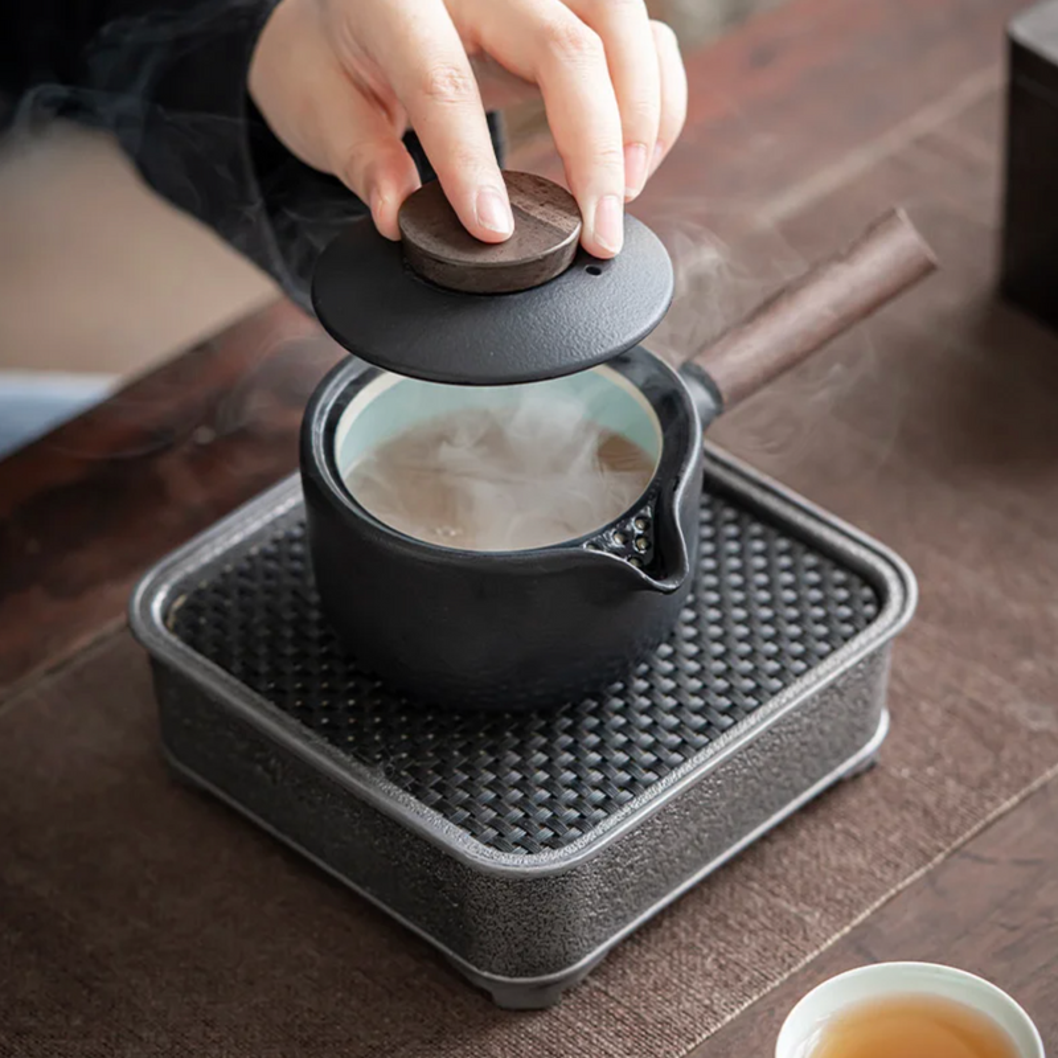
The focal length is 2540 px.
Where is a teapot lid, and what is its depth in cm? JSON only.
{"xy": [489, 291], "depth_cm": 58.6}
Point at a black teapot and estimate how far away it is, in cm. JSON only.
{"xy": [565, 355], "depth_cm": 57.6}
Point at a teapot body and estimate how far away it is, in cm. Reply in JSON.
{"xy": [500, 594], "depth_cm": 60.8}
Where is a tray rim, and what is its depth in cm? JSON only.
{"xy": [419, 812], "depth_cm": 62.0}
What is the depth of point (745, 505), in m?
0.715
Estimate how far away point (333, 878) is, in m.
0.670
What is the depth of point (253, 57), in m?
0.735
